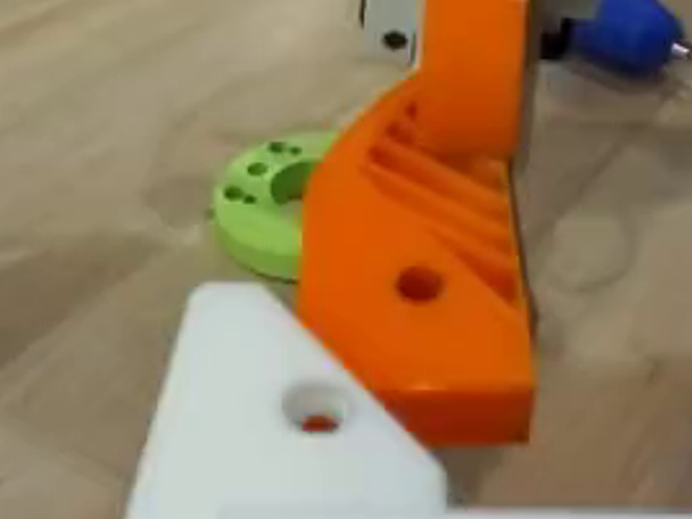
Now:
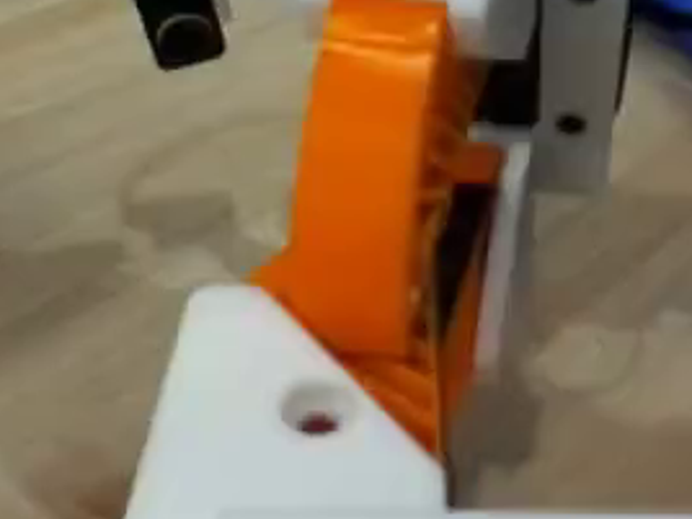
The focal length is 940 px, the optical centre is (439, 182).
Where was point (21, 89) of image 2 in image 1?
out of view
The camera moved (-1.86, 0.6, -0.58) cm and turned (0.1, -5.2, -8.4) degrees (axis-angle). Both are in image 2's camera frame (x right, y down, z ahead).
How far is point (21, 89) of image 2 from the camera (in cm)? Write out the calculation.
In image 1: out of view, so can't triangulate
Depth by eye: about 49.1 cm
